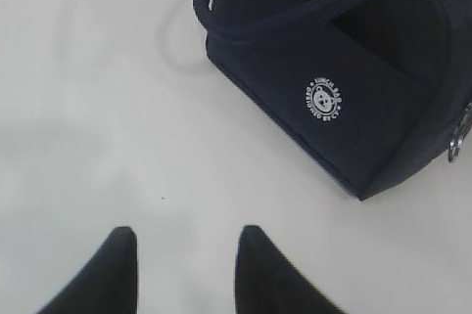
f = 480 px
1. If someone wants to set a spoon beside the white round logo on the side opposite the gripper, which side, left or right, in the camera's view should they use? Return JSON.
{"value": "right"}
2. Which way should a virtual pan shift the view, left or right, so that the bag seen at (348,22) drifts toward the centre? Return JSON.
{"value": "right"}
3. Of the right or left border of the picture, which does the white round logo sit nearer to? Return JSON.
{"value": "right"}
